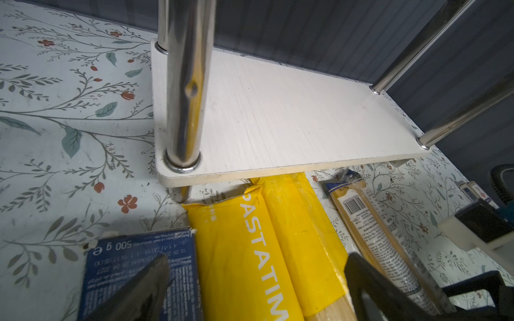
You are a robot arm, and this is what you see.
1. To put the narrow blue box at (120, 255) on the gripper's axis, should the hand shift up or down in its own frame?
down
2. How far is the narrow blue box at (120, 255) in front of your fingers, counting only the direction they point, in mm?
23
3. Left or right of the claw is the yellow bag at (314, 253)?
right
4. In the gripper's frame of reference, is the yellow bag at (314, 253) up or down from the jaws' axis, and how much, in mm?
82 down
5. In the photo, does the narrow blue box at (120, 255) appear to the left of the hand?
yes
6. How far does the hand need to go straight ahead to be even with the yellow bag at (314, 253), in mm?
67
